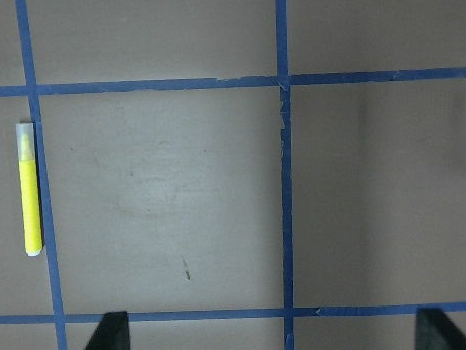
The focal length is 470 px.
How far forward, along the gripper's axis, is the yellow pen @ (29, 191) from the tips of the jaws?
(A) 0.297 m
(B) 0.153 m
A
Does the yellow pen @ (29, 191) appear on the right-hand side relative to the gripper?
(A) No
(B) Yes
A
